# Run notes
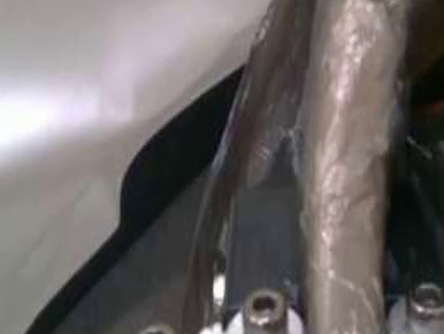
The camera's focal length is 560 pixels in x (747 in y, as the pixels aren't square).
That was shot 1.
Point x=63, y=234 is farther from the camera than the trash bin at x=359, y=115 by 0.136 m.
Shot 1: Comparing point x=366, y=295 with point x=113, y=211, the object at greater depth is point x=113, y=211.
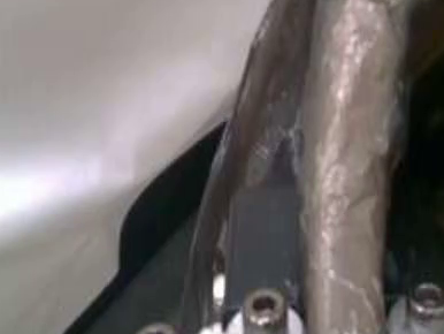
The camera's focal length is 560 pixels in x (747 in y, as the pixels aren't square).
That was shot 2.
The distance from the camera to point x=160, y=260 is 0.336 m.
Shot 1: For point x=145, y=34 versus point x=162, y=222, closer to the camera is point x=145, y=34.
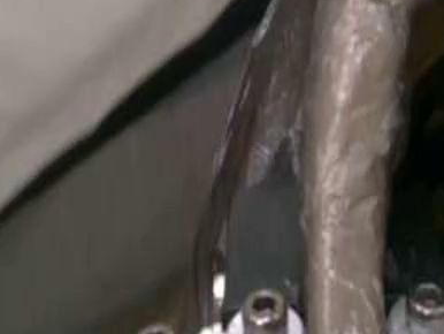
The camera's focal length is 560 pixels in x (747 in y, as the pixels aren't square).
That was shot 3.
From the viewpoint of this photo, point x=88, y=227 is 0.500 m away.
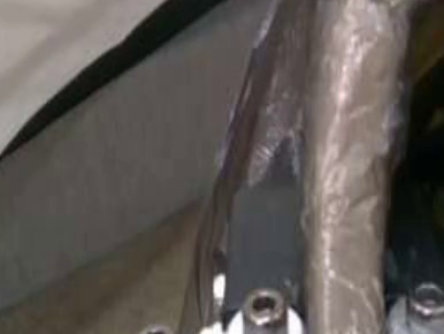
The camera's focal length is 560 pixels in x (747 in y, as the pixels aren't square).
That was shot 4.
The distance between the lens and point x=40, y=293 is 0.613 m.
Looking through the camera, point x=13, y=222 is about 0.553 m away.
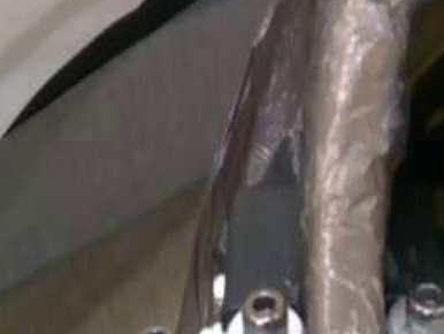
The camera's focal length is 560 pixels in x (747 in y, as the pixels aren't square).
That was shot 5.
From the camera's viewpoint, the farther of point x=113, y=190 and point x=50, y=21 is point x=113, y=190.
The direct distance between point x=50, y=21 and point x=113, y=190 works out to 0.263 m.
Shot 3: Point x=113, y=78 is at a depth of 0.313 m.
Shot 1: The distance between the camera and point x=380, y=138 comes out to 0.106 m.
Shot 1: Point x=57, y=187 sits 0.211 m from the camera.
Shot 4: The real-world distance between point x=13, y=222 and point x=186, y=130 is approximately 0.184 m.
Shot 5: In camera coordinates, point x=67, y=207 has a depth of 0.577 m.
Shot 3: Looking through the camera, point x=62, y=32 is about 0.269 m away.
